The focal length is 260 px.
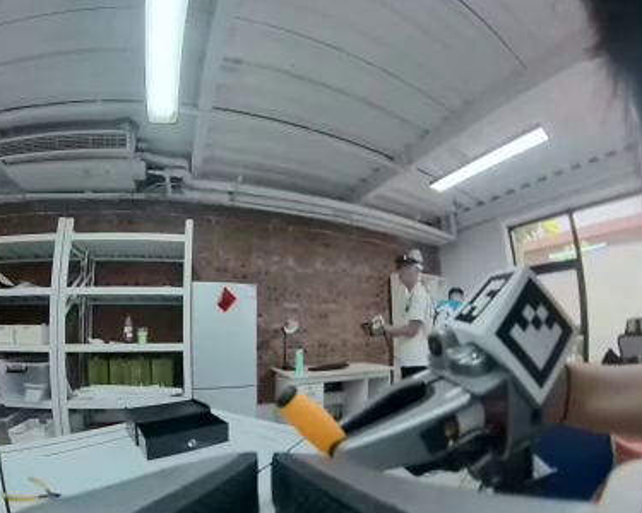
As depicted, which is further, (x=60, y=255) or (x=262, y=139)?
(x=262, y=139)

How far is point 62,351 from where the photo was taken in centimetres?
119.1

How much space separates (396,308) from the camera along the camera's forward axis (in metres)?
3.60

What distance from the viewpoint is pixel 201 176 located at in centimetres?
290.2

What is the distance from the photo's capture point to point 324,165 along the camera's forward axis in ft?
10.06

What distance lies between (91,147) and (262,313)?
233.5 centimetres

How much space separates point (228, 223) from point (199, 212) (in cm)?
34.9

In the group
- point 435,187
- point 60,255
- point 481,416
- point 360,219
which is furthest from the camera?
point 360,219

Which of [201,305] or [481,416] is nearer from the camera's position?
[481,416]

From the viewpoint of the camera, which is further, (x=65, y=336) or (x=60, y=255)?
(x=65, y=336)

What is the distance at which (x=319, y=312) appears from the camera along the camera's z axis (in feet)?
10.23

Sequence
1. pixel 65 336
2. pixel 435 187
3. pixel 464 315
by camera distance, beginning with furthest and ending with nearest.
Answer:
pixel 435 187 > pixel 65 336 > pixel 464 315

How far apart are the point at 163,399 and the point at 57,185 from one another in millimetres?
2422

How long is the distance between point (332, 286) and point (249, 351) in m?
1.60

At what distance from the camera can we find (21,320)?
55.74 inches

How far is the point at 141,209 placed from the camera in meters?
2.43

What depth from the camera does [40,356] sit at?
1.17 m

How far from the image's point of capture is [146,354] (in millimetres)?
1764

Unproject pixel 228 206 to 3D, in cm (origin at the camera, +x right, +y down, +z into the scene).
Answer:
(-104.6, -62.2, 293.7)

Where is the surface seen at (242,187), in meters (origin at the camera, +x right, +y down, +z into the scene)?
(-0.766, -0.725, 2.578)

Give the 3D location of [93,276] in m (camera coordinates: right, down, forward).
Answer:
(-2.194, 0.070, 1.934)

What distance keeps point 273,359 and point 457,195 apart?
11.326ft

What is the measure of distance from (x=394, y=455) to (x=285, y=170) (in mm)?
3173
